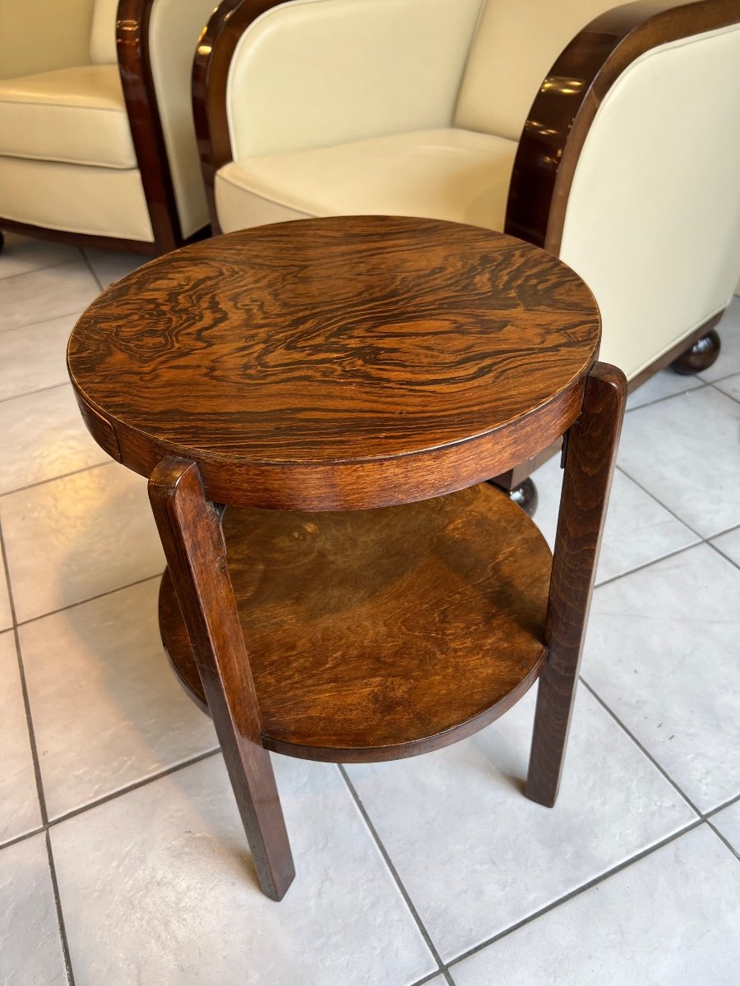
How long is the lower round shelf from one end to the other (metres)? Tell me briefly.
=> That's around 0.43m.
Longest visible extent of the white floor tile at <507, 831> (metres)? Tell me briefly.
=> Probably 0.34m.
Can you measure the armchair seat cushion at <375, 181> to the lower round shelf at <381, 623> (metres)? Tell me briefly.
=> My estimate is 0.80m.
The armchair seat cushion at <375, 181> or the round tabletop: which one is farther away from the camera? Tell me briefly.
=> The armchair seat cushion, by depth.
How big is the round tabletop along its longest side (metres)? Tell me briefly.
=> Around 0.51m, longest side.
